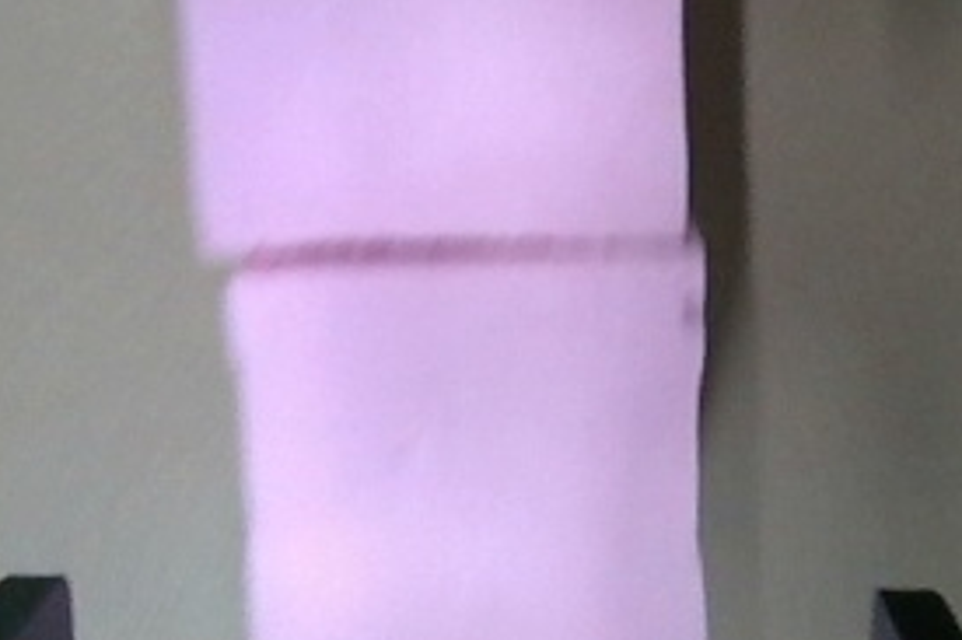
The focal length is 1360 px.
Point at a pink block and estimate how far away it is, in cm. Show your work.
Position in the image: (467, 428)
Edges: (251, 509), (695, 488)
Size in pixels = sqrt((695 - 251)^2 + (509 - 488)^2) = 444 px
Real size ≈ 5.6 cm
Depth = focal length * real size / size in pixels = 1360 * 5.6 / 444 = 17.2 cm
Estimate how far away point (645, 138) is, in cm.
16.3
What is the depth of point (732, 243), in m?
0.224
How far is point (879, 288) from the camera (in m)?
0.226
